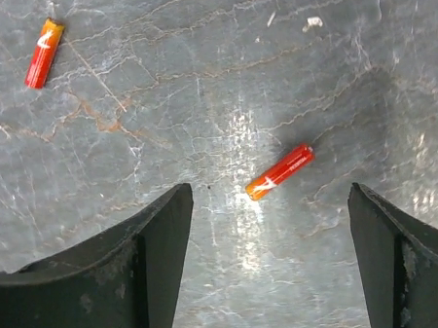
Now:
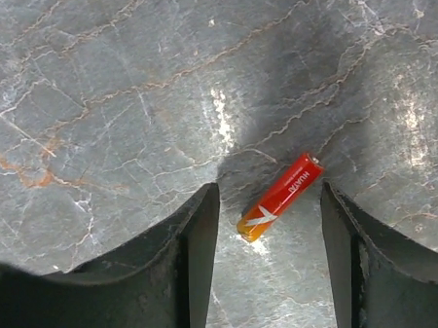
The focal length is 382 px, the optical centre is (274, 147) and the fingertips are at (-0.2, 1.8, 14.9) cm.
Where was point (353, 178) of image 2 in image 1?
[333, 167]
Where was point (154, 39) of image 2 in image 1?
[216, 43]
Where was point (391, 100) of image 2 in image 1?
[369, 115]
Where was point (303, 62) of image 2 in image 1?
[313, 78]
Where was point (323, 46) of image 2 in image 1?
[329, 69]
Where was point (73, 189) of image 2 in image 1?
[132, 137]
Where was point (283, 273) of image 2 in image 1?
[269, 230]
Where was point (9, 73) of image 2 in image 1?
[111, 47]
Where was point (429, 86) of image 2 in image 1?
[396, 110]
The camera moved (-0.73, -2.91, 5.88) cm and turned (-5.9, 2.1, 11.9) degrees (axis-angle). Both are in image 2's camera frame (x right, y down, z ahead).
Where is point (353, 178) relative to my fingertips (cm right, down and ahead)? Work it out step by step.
In image 1: (333, 167)
Lens distortion: small
Without the rotation = (333, 167) rotated by (5.9, -2.1, -11.9) degrees = (318, 117)
Disparity in y = 117 - 178 = -61 px
Pixels from centre = 117 - 147 = -30 px
Depth = (focal length × move down - pixels from centre × move ahead) / disparity = (382 × (-2.91) - (-30) × 5.88) / (-61) = (-1111.62 - (-176.4)) / (-61) = -935.22 / (-61) = 15.3 cm
Right of the camera = (x - centre x) × depth / focal length = (353 - 274) × 15.3 / 382 = 3.2 cm
Down from the camera = (y - centre y) × depth / focal length = (178 - 147) × 15.3 / 382 = 1.2 cm
From the fingertips = (right, down, depth) - fingertips = (3.2, 1.2, 15.3) - (-0.2, 1.8, 14.9) = (3.4, -0.6, 0.4) cm
Between the fingers? maybe
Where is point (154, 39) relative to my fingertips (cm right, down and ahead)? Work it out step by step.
In image 1: (216, 43)
Lens distortion: small
Without the rotation = (216, 43) rotated by (5.9, -2.1, -11.9) degrees = (174, 15)
Disparity in y = 15 - 39 = -24 px
Pixels from centre = 15 - 147 = -132 px
Depth = (focal length × move down - pixels from centre × move ahead) / disparity = (382 × (-2.91) - (-132) × 5.88) / (-24) = (-1111.62 - (-776.16)) / (-24) = -335.46 / (-24) = 14.0 cm
Right of the camera = (x - centre x) × depth / focal length = (154 - 274) × 14.0 / 382 = -4.4 cm
Down from the camera = (y - centre y) × depth / focal length = (39 - 147) × 14.0 / 382 = -4.0 cm
From the fingertips = (right, down, depth) - fingertips = (-4.4, -4.0, 14.0) - (-0.2, 1.8, 14.9) = (-4.2, -5.8, -0.9) cm
Between the fingers? no
